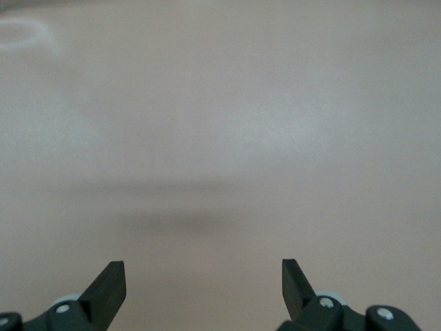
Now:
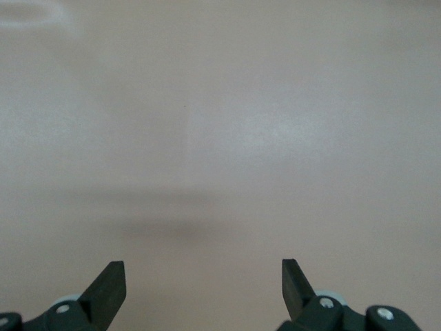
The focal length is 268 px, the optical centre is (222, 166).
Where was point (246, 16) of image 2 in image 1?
[230, 23]
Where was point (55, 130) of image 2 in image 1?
[47, 150]
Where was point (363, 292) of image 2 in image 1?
[364, 299]
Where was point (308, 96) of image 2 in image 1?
[298, 102]
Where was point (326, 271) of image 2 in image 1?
[325, 279]
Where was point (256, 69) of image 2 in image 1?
[243, 77]
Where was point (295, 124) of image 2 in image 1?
[286, 131]
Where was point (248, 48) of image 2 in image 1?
[233, 56]
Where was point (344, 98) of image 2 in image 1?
[336, 102]
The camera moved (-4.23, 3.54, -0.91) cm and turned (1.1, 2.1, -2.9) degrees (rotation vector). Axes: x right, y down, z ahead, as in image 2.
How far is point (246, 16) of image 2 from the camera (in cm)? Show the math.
Same point in image 1: (230, 23)
Lens distortion: small
Corrected for the turn = (230, 23) rotated by (-1.1, -2.1, 2.9) degrees = (227, 30)
Parallax in x = 227 - 246 = -19 px
Pixels from centre = 227 - 222 = 5 px
Depth = (focal length * move right - pixels from centre * move ahead) / parallax = (268 * (-4.23) - 5 * (-0.91)) / (-19) = (-1133.64 - (-4.55)) / (-19) = -1129.09 / (-19) = 59.4 cm
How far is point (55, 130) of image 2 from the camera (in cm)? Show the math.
Same point in image 1: (47, 150)
Lens distortion: small
Corrected for the turn = (47, 150) rotated by (-1.1, -2.1, 2.9) degrees = (34, 146)
Parallax in x = 34 - 55 = -21 px
Pixels from centre = 34 - 222 = -188 px
Depth = (focal length * move right - pixels from centre * move ahead) / parallax = (268 * (-4.23) - (-188) * (-0.91)) / (-21) = (-1133.64 - 171.08) / (-21) = -1304.72 / (-21) = 62.1 cm
